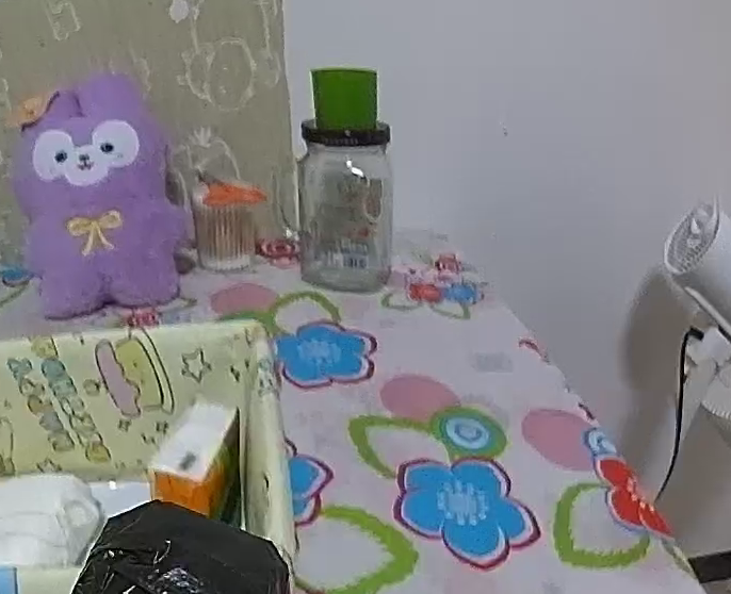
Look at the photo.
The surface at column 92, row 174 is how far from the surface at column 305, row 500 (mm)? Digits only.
331
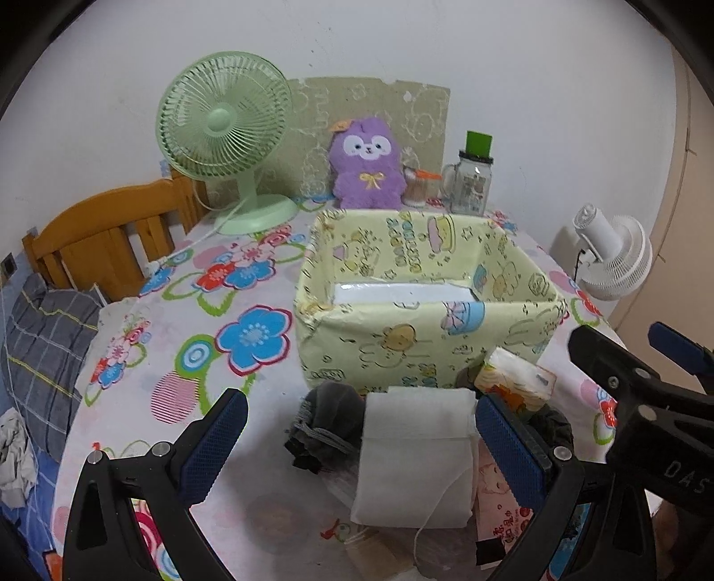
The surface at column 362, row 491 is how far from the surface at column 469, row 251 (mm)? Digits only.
264
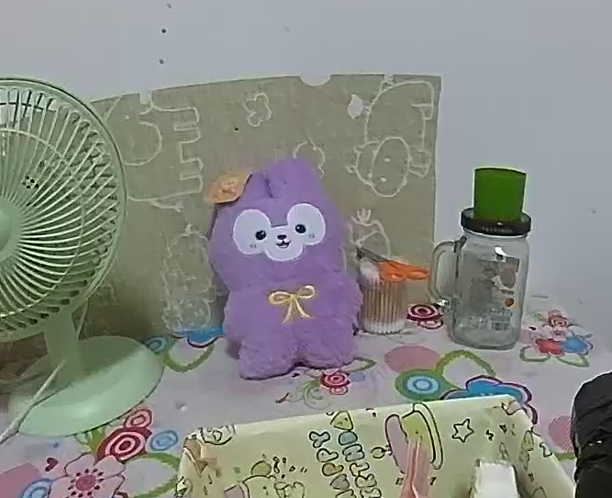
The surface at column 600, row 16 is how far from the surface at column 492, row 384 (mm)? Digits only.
492
